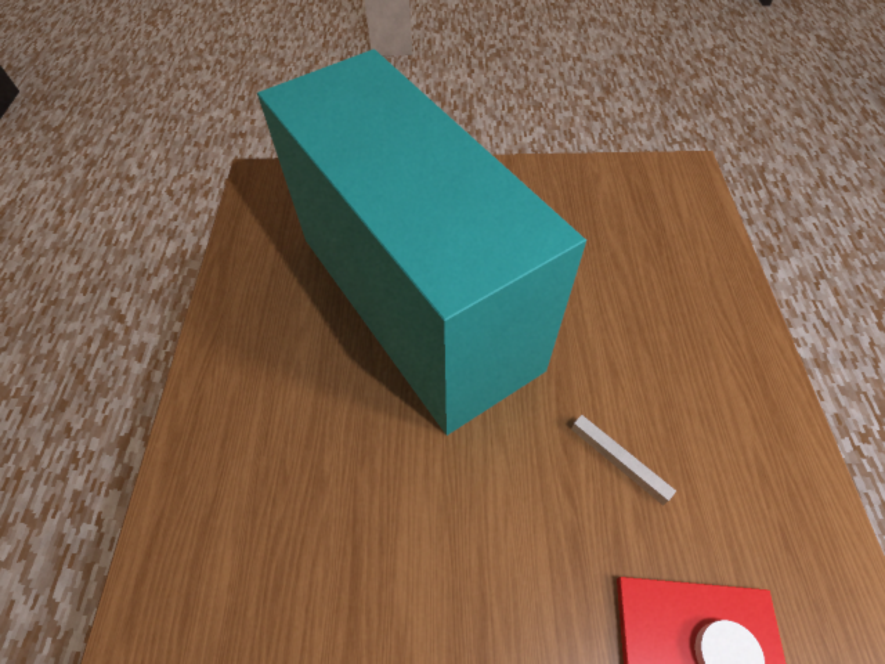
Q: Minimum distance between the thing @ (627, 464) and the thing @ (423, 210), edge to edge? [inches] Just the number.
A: 2
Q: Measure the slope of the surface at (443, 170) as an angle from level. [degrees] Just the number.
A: 0
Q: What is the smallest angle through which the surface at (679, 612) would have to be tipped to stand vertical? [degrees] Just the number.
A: 90
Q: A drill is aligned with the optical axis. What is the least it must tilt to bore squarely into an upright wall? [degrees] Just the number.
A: 57
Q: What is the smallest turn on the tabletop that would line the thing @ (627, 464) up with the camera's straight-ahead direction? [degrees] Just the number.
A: 44
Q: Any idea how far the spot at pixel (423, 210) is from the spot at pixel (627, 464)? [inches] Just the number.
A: 9
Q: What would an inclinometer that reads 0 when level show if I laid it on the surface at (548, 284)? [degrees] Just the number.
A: 90
